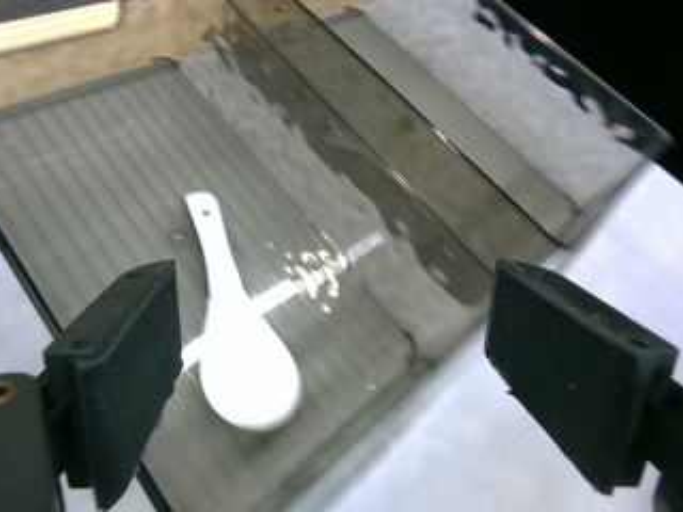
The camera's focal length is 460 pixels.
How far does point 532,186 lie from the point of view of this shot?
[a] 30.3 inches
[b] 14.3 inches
b
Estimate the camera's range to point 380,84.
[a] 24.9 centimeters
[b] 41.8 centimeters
a
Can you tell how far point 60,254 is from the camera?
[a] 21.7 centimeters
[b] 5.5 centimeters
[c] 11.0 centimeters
a
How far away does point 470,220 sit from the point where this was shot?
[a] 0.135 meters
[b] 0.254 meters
b
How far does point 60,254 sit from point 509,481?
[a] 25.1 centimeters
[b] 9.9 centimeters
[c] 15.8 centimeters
a
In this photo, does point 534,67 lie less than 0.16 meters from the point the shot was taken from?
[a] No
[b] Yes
a
